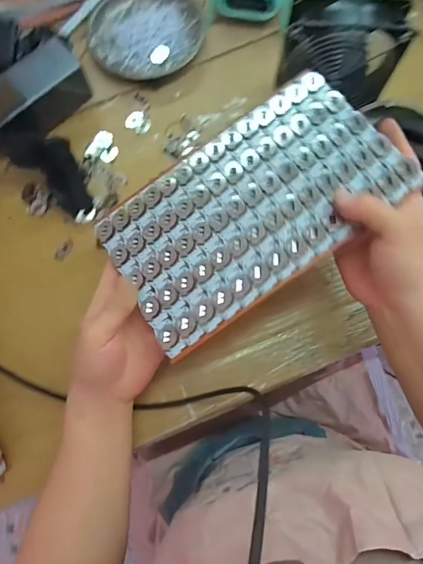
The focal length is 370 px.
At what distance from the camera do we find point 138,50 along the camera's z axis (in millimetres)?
463

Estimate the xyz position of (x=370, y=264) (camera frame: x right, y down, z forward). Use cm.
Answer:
(12.6, -1.4, 29.2)

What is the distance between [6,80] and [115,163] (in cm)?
14.1

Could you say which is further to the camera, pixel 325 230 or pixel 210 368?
pixel 210 368

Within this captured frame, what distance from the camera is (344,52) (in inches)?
15.09

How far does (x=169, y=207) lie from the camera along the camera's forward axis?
33.7 cm

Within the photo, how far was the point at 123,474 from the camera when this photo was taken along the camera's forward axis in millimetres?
337

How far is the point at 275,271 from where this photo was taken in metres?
0.297

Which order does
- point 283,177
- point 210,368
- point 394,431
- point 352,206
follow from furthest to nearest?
point 394,431 > point 210,368 > point 283,177 > point 352,206

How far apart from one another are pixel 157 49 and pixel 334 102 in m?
0.254

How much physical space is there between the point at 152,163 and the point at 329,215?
23.8cm

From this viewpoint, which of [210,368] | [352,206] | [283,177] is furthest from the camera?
[210,368]

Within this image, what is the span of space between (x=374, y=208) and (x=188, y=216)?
15.2 cm

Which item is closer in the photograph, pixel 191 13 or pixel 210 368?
pixel 210 368

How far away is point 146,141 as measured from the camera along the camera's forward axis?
1.487 ft

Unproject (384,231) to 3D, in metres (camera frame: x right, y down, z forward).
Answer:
(0.128, -0.037, 0.272)

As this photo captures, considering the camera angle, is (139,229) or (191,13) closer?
(139,229)

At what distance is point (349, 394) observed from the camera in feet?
1.615

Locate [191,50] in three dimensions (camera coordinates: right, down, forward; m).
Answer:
(-0.025, -0.288, 0.465)

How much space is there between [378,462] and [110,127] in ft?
1.465

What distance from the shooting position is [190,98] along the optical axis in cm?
46.5

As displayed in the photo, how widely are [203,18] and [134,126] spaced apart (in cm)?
16.0

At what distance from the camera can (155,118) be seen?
45.9cm
